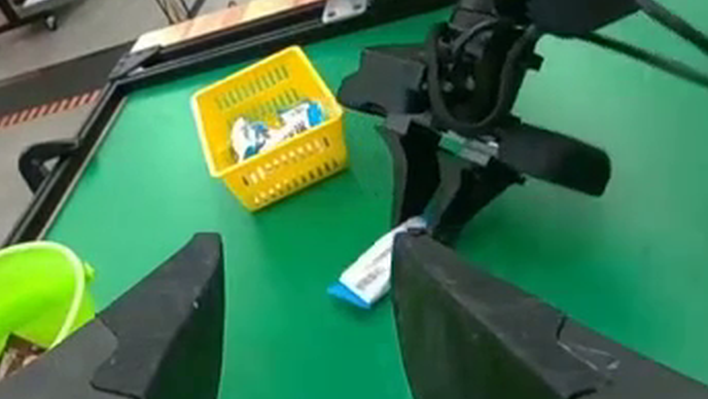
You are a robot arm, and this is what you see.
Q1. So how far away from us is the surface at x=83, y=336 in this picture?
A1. approx. 0.068 metres

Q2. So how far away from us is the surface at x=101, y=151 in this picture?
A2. approx. 0.719 metres

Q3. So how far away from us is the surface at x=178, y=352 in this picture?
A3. approx. 0.070 metres

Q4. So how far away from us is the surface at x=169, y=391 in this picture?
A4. approx. 0.066 metres

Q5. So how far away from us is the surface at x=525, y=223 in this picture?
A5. approx. 0.455 metres

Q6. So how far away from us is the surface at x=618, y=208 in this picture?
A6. approx. 0.442 metres

